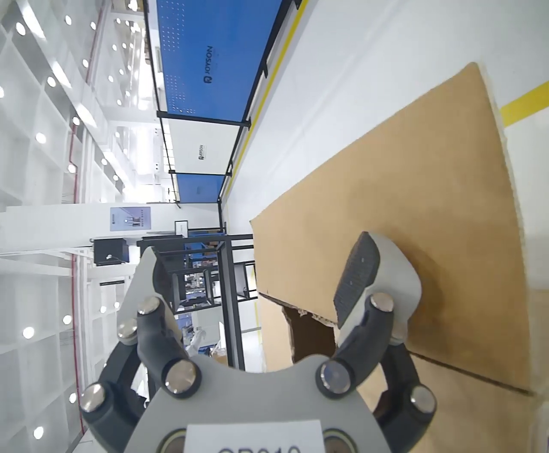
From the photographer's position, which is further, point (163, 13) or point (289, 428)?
point (163, 13)

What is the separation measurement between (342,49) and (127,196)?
5.12 m

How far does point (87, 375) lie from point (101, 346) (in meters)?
0.60

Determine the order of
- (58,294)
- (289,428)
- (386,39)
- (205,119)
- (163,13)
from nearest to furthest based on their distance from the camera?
(289,428) < (386,39) < (163,13) < (205,119) < (58,294)

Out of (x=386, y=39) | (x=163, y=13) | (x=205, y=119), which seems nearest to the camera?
(x=386, y=39)

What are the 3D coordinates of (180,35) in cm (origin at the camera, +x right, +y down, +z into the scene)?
(-75.8, -156.8, 161.0)

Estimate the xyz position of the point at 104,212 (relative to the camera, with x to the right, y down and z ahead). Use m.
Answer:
(-2.727, -0.188, 3.276)

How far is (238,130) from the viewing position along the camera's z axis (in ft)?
9.20

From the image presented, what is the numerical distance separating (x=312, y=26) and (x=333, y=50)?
0.40 m

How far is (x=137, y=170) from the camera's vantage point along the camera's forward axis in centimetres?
466.3

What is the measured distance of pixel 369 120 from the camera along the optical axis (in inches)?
42.69

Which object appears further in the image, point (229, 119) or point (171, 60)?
point (229, 119)

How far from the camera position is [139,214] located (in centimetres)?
342.8

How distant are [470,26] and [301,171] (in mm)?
1233

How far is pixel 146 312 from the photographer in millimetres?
74

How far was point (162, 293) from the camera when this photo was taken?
0.09m

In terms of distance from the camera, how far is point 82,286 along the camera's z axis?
156.02 inches

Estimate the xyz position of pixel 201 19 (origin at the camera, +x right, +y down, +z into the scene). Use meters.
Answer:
(-0.558, -1.615, 1.518)

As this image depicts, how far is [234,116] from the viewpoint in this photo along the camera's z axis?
8.424 feet

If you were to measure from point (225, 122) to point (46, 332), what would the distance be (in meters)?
4.72

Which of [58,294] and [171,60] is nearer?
[171,60]

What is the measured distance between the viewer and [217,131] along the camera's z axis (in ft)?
9.07

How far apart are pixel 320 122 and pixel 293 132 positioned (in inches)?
14.50
